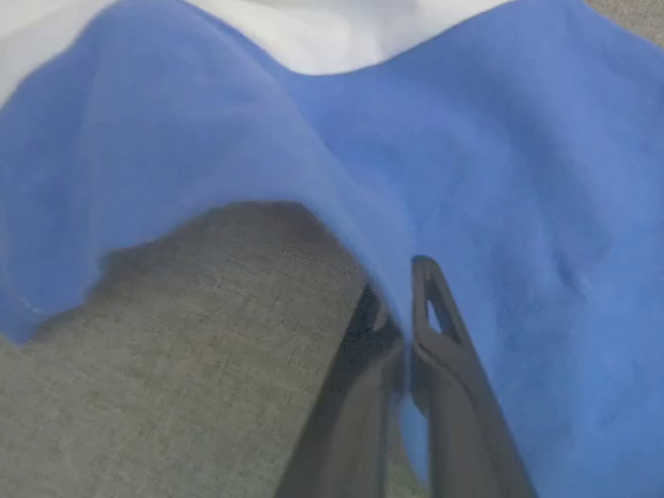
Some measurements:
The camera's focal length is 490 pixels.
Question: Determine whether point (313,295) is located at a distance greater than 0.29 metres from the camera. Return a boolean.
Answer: False

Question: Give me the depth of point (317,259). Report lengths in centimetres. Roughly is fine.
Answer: Depth: 13 centimetres.

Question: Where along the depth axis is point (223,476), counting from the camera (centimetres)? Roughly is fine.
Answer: I'd estimate 12 centimetres.

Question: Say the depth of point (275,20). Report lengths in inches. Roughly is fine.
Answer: 6 inches.

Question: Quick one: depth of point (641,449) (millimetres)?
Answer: The depth is 118 millimetres.

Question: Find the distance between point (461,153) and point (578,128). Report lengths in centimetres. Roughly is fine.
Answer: Approximately 3 centimetres.

